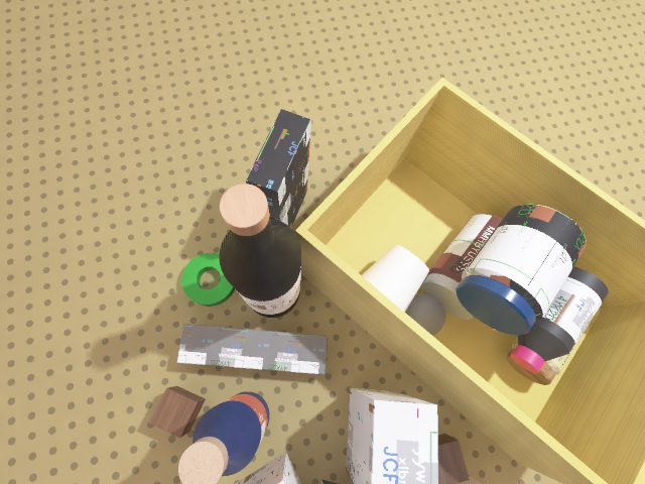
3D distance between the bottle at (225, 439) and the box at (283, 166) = 249mm
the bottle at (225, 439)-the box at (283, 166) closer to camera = the bottle
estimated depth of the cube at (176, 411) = 431mm
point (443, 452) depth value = 435mm
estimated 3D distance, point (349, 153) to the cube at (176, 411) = 432mm
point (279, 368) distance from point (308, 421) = 84mm
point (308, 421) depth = 474mm
